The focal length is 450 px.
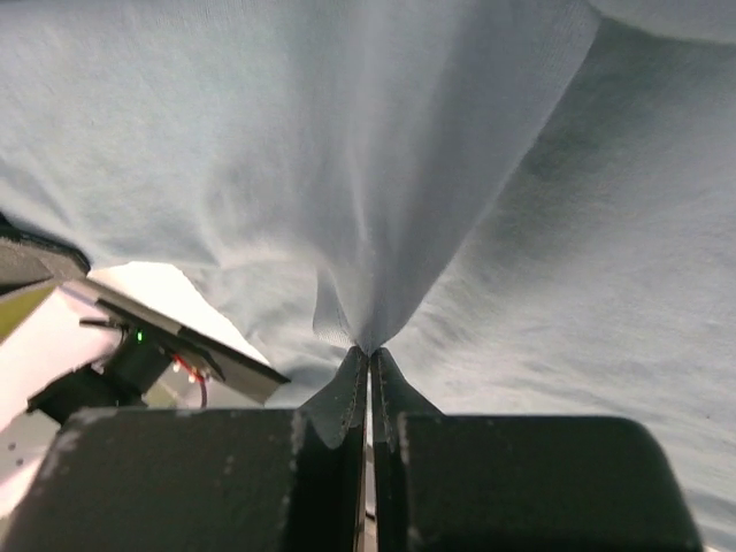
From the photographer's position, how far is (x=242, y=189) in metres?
0.182

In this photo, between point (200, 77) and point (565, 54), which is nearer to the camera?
point (565, 54)

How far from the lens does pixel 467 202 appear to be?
0.131m

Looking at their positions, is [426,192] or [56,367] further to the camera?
[56,367]

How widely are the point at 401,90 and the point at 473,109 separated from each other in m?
0.020

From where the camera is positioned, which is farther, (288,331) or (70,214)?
(288,331)

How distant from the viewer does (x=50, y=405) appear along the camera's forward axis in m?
0.448

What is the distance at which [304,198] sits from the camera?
16.9 cm

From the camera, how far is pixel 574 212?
12.9 cm

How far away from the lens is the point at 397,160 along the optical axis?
0.131 m

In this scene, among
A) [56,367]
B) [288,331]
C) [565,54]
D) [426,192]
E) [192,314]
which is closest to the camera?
[565,54]

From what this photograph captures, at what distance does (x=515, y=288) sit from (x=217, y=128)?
0.125 meters

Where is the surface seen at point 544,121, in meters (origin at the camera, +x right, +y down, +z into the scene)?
(0.042, -0.041, 0.108)

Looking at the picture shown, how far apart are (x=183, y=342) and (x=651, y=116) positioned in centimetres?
51.7

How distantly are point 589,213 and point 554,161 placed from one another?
21 mm

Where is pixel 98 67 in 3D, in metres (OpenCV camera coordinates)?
(-0.103, -0.082, 0.159)

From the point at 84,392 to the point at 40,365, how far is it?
1.160 feet

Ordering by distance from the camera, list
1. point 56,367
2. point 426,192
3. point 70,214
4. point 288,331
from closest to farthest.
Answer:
point 426,192 < point 70,214 < point 288,331 < point 56,367

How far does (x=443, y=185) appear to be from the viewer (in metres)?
0.129

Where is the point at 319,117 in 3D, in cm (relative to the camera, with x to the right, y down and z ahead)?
(-1.8, -5.4, 14.0)

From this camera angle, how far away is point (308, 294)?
23.8 centimetres

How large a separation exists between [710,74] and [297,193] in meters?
0.128

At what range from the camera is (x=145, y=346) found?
0.535 m
